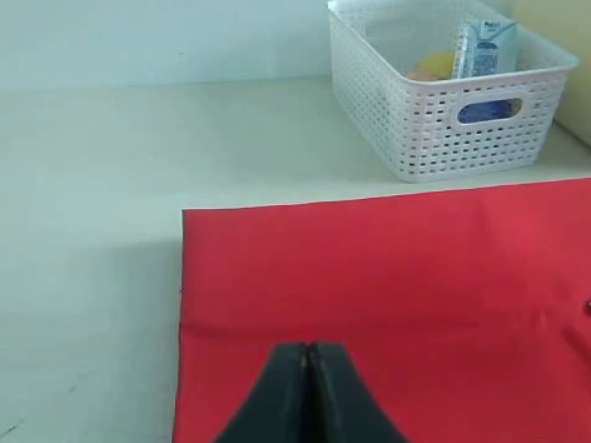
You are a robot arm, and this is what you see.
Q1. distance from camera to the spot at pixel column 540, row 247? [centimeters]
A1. 41.1 centimeters

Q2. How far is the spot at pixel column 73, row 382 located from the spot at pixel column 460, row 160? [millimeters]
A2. 326 millimeters

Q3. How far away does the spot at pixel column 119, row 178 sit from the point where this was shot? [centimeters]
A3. 50.5 centimeters

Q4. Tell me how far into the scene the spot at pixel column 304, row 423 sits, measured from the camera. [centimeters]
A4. 9.5 centimeters

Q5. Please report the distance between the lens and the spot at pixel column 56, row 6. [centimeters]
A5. 60.0 centimeters

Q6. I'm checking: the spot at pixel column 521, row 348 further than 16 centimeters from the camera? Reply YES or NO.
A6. YES

